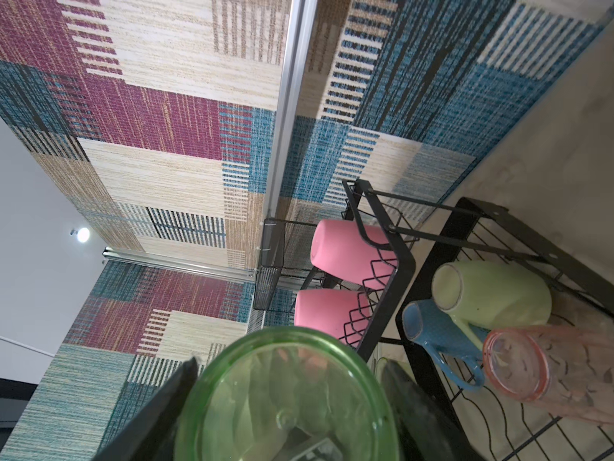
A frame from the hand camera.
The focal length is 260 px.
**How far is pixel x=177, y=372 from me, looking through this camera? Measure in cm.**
around 7.0 centimeters

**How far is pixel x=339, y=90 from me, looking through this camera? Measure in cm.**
around 44.9 centimeters

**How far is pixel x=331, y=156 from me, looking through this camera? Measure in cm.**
around 55.8 centimeters

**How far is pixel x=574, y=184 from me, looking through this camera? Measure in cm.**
around 35.2 centimeters

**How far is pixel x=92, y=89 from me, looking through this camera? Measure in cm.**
around 43.2 centimeters

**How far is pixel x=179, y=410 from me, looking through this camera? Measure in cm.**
around 6.6 centimeters

